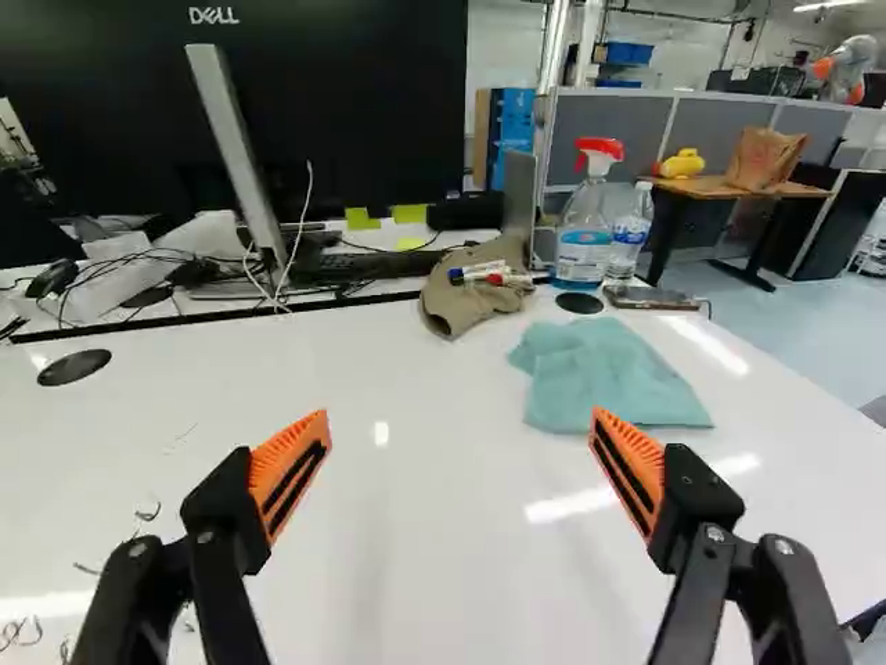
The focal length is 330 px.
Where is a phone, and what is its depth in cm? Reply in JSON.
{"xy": [623, 297], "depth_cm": 64.1}
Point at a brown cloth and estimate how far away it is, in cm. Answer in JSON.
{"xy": [453, 311], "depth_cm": 57.1}
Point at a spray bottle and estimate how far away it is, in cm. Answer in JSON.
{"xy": [583, 232], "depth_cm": 62.4}
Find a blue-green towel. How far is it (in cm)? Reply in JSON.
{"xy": [586, 366], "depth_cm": 41.6}
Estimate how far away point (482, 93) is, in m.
5.018
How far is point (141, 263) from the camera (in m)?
0.652
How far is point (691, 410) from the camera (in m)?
0.384
